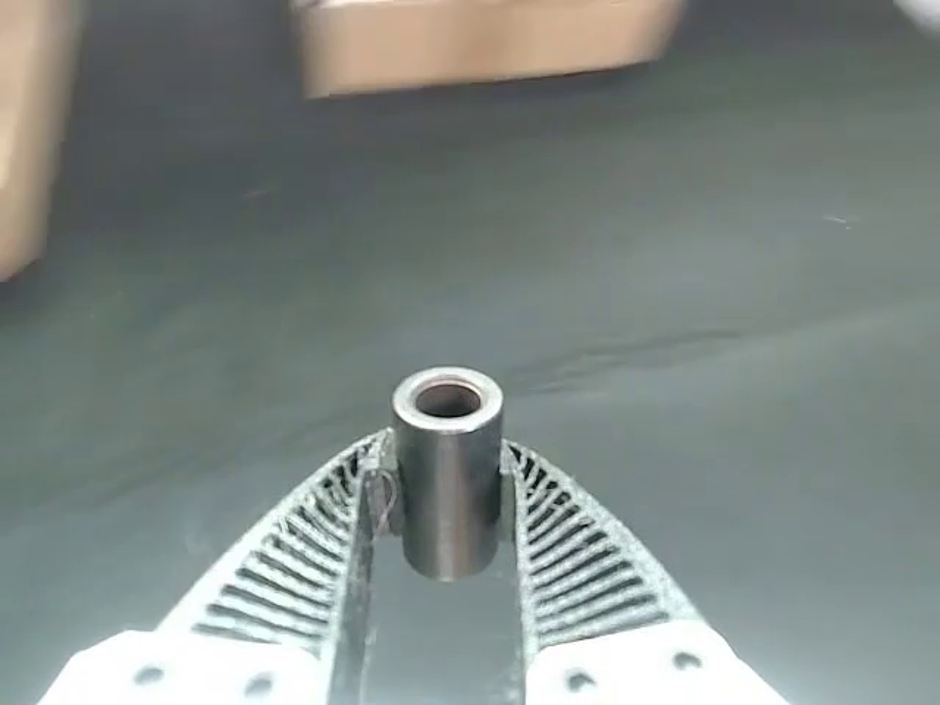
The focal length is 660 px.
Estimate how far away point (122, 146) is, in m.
0.33
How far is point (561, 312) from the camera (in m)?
0.31
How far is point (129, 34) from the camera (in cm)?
36.5
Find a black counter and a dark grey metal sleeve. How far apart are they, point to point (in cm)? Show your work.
Black counter: at (735, 221), depth ≈ 35.0 cm
Dark grey metal sleeve: at (448, 470), depth ≈ 11.8 cm
Difference across the image ≈ 16.5 cm
Depth difference = 35.0 - 11.8 = 23.2 cm
Total distance = sqrt(difference across the image^2 + depth difference^2) = sqrt(16.5^2 + 23.2^2) = 28.5 cm
